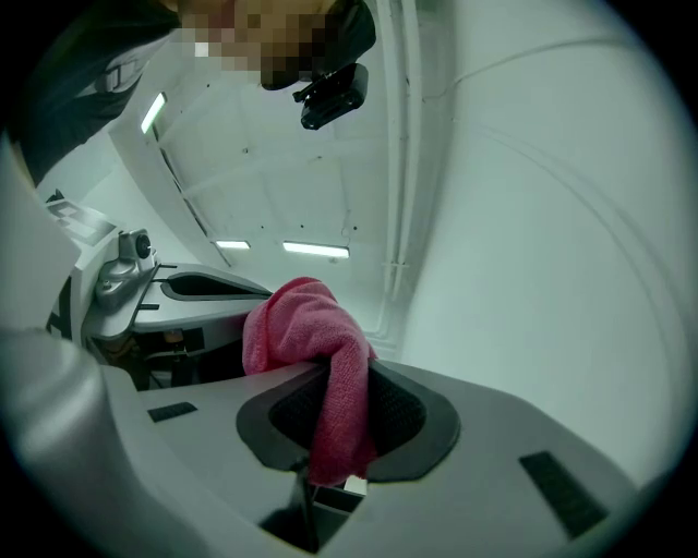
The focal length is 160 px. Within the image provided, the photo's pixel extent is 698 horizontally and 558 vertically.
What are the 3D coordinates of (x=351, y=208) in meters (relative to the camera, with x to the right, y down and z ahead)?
(0.045, -1.119, 2.434)

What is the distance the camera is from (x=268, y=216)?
2980mm

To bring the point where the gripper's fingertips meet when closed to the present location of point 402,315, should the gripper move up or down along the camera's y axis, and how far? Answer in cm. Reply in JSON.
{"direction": "down", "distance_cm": 62.7}

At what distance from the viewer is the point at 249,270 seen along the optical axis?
456.1cm

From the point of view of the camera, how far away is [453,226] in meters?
1.04

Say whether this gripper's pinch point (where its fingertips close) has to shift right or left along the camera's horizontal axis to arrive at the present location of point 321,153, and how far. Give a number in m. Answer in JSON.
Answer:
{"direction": "left", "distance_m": 0.361}

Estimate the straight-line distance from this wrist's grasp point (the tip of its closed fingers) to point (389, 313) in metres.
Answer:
3.06

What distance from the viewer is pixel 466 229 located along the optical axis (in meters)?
0.80

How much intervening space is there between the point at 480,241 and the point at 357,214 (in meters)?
2.11

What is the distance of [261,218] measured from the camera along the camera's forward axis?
3064 mm

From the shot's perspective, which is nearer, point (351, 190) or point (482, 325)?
point (482, 325)

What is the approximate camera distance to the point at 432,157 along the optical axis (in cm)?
145.9

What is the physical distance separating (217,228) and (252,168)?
2.46m

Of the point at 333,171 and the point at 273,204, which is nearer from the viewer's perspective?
the point at 333,171

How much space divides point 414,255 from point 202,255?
5647 mm

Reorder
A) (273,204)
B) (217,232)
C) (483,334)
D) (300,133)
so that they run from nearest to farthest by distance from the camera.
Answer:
(483,334), (300,133), (273,204), (217,232)

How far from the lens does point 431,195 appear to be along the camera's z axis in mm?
1768

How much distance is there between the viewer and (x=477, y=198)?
2.099 feet

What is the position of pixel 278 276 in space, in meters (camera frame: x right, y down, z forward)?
(-1.852, -0.119, 4.162)

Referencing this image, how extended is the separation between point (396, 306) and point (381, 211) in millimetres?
1808

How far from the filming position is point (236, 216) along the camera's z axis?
3.18 meters

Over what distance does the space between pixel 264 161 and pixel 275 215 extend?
1025 mm

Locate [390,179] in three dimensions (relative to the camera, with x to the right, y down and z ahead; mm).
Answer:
(398, -961, 1390)

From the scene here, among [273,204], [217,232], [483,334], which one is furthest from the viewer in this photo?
[217,232]

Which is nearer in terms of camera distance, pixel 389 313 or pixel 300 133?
pixel 300 133

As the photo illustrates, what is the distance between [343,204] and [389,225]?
3.212ft

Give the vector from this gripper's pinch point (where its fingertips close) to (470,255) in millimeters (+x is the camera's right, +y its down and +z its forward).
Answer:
(630, -182, 621)
